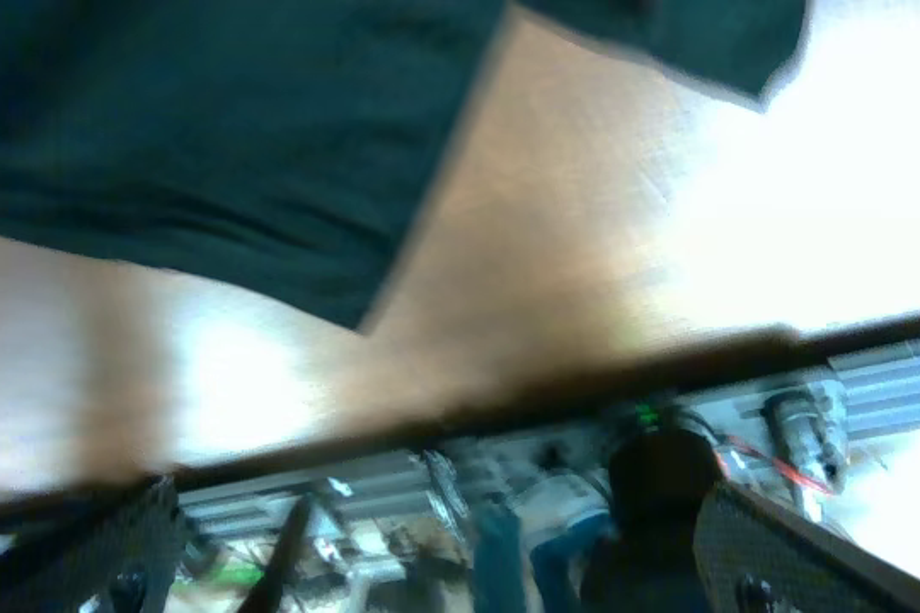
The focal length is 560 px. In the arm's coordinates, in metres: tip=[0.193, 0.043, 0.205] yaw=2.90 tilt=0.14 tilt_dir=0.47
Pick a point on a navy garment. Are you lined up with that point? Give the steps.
Navy garment: pixel (196, 137)
Spot straight below the gripper: (489, 162)
Error right in the image ≈ -0.155 m
Error up in the image ≈ 0.008 m
Image right, in the arm's axes = (cos(yaw), sin(yaw)) = (cos(2.90), sin(2.90)) = (-0.971, 0.239)
Image up, in the arm's axes = (-sin(yaw), cos(yaw)) = (-0.239, -0.971)
Move = error right × image right + error up × image up = -0.155 × (-0.971, 0.239) + 0.008 × (-0.239, -0.971) = (0.149, -0.045) m
Goal = tip + move = (0.193, 0.043) + (0.149, -0.045) = (0.342, -0.002) m
Distance to move = √(0.149² + (-0.045)²) = 0.156 m
Lined up (within 0.02 m)? 0.156 ≥ 0.02, so no
